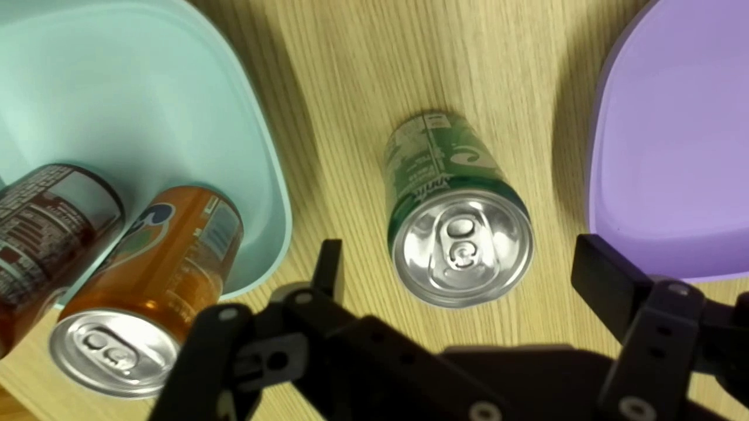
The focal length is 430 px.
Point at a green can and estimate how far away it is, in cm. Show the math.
Location: (460, 209)
Edges: (388, 223), (516, 193)
Apparent span = √((516 - 388)² + (223 - 193)²) = 131 px
Physical span ≈ 4.8 cm
Depth = focal length · physical span / apparent span = 430 · 4.8 / 131 = 15.8 cm
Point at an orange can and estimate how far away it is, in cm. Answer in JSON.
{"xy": [155, 281], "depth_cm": 18.2}
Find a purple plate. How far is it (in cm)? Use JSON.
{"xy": [679, 146], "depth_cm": 25.1}
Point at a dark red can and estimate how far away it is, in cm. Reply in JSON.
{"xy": [50, 240], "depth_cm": 20.2}
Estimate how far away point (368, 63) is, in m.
0.23
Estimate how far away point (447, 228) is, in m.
0.16
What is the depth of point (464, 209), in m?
0.15
